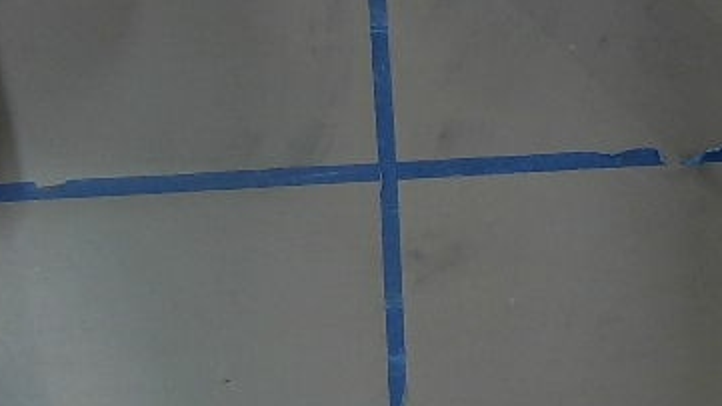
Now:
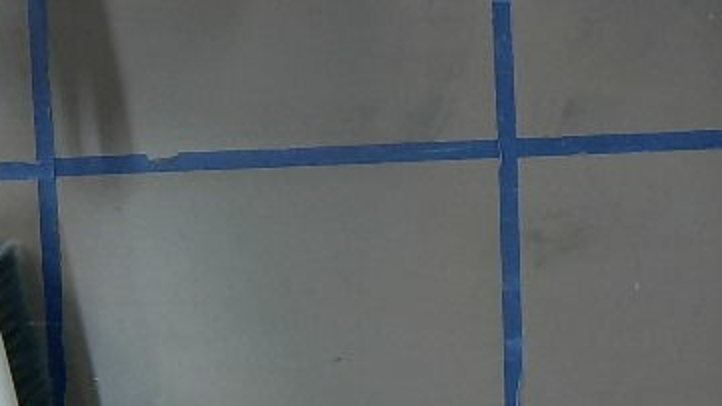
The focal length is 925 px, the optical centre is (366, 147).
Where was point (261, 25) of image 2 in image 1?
[148, 54]
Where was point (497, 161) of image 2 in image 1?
[377, 183]
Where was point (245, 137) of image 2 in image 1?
[133, 163]
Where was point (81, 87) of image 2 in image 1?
out of view
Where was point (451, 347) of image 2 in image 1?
[336, 364]
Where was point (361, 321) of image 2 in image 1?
[249, 341]
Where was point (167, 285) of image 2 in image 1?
[55, 311]
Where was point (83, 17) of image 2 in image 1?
out of view
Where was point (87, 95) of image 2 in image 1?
out of view
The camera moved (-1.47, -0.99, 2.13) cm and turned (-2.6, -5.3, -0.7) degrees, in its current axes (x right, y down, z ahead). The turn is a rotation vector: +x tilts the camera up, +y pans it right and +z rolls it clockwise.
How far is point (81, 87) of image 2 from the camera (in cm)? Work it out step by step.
Match in image 1: out of view, so can't triangulate
Depth ≈ 48.8 cm
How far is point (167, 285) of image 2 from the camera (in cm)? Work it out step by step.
Match in image 1: (55, 311)
Lens distortion: small
Without the rotation = (55, 311) rotated by (2.6, 5.3, 0.7) degrees = (148, 261)
Parallax in y = 261 − 285 = -24 px
Pixels from centre = 261 − 147 = 114 px
Depth = (focal length × move down − pixels from centre × move ahead) / parallax = (925 × (-0.99) − 114 × 2.13) / (-24) = (-915.75 − 242.82) / (-24) = -1158.57 / (-24) = 48.3 cm
